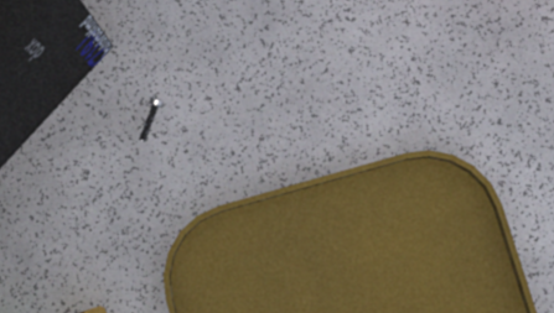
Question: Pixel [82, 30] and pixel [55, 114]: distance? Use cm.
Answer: 7.0 cm.

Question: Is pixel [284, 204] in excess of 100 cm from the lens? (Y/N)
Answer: N.

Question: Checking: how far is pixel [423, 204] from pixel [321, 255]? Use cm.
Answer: 5.6 cm.

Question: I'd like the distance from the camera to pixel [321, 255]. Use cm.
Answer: 50.8 cm.

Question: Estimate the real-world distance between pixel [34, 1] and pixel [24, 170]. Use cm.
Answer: 14.4 cm.

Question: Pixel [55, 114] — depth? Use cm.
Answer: 51.9 cm.

